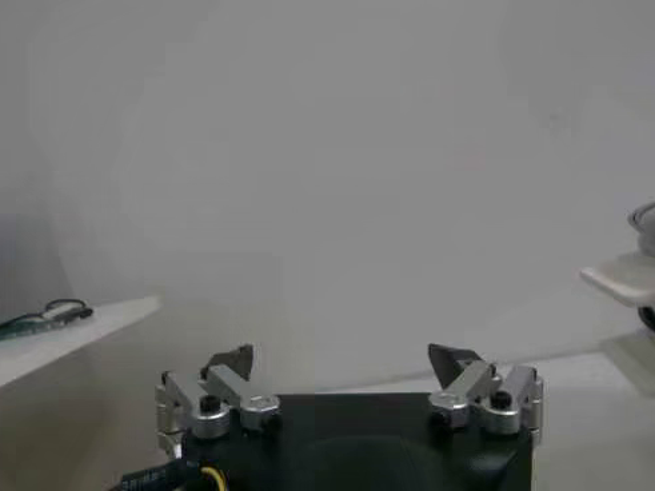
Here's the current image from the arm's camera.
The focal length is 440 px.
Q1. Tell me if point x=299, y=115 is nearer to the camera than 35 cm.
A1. No

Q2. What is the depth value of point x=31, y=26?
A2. 69.5 cm

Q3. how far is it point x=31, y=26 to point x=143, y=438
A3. 71.1 cm

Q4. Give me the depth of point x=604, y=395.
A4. 49.8 cm

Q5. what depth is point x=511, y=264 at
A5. 61.5 cm

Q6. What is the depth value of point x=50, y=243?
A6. 73.8 cm

